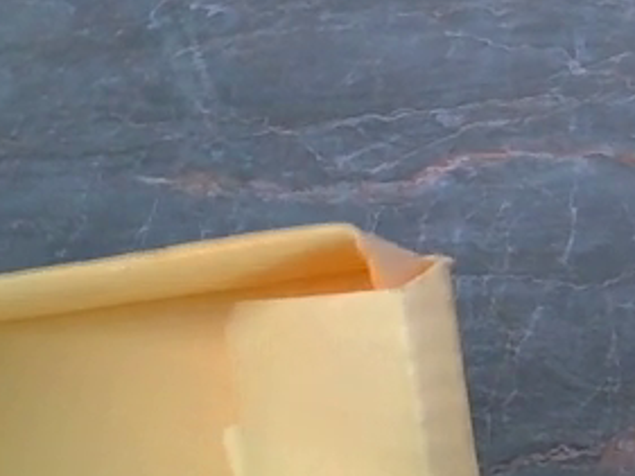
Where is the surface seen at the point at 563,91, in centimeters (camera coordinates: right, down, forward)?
(8.0, -4.8, 27.9)

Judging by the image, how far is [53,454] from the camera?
0.126 metres

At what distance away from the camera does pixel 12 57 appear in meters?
0.397

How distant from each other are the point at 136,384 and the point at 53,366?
11 mm

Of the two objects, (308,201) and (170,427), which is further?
(308,201)

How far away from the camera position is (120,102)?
344 millimetres

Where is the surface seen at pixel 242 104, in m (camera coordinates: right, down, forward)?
(-0.025, -0.047, 0.321)

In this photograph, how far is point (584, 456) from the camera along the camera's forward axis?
0.180 m

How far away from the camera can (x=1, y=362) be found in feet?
0.407

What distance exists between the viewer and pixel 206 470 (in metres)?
0.119

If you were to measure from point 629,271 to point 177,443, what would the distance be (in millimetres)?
136

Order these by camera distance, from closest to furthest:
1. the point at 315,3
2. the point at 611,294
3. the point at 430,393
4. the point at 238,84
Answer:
the point at 430,393 → the point at 611,294 → the point at 238,84 → the point at 315,3

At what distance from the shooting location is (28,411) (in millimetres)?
125

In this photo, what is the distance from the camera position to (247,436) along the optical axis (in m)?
0.114

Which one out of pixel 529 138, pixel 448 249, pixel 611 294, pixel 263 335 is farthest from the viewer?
pixel 529 138

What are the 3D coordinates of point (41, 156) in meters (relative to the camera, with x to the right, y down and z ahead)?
(-0.094, -0.028, 0.328)

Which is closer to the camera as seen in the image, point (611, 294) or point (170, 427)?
point (170, 427)

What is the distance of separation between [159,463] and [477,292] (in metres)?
0.120

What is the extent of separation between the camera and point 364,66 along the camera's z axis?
0.322m

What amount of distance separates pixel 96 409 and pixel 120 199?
0.179 meters

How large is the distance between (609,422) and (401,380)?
114 millimetres

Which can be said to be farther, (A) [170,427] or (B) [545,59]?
(B) [545,59]

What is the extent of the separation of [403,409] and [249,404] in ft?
0.100
